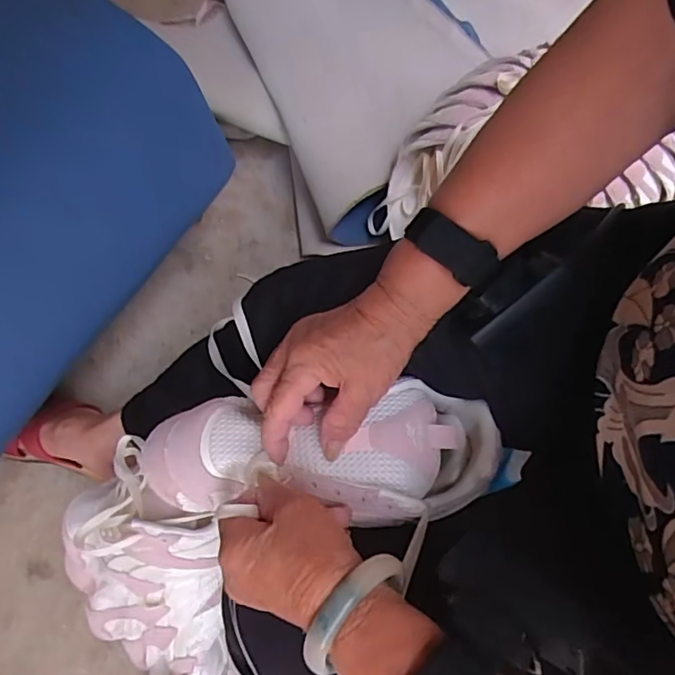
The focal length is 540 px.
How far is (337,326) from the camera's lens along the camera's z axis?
1.069 feet

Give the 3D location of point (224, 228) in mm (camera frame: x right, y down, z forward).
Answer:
(-179, -174, 862)

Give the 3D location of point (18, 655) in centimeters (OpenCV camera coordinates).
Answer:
(-39.4, 39.3, 67.0)

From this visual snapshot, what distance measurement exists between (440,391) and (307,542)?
0.155 m

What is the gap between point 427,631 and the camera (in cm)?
24.8

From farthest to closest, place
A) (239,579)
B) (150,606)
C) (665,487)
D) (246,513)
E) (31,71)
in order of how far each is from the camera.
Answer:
(31,71), (150,606), (246,513), (239,579), (665,487)

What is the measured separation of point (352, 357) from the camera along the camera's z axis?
1.048 ft

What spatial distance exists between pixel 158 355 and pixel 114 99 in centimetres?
33.9

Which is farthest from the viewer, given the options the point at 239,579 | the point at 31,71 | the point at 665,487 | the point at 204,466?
the point at 31,71

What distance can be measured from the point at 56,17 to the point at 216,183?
9.76 inches

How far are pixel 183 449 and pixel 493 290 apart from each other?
0.740 feet

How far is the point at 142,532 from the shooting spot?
1.533 feet

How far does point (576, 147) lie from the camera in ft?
0.934

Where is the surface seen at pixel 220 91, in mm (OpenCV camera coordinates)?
(-187, -396, 871)

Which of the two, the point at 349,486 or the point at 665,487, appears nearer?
the point at 665,487

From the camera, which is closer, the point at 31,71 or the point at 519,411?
the point at 519,411

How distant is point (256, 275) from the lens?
831 mm

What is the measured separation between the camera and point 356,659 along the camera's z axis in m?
0.243

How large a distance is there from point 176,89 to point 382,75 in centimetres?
50.9

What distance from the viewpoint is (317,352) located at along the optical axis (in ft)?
1.046

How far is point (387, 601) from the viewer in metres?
0.259

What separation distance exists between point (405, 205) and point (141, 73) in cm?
38.4

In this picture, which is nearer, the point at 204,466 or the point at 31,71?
the point at 204,466
